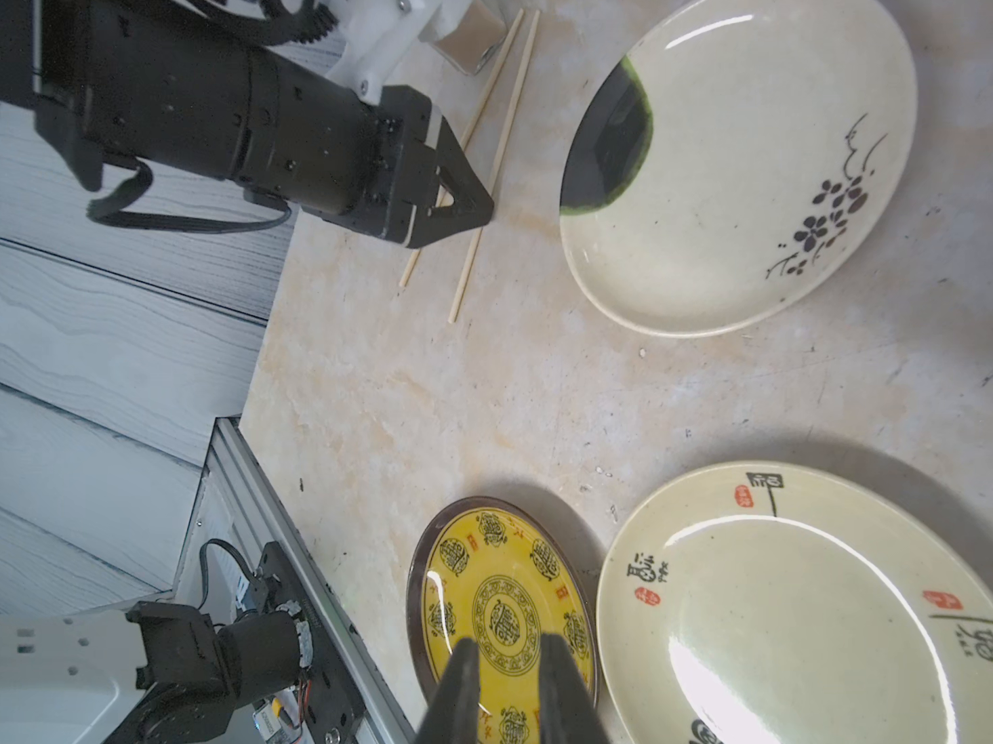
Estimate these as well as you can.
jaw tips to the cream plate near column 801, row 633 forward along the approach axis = 6.5 centimetres
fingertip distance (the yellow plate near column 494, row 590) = 20.8 centimetres
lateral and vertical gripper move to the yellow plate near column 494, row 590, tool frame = 1.2 centimetres left and 15.1 centimetres down
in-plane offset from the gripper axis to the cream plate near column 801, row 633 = 12.0 centimetres right and 8.2 centimetres down
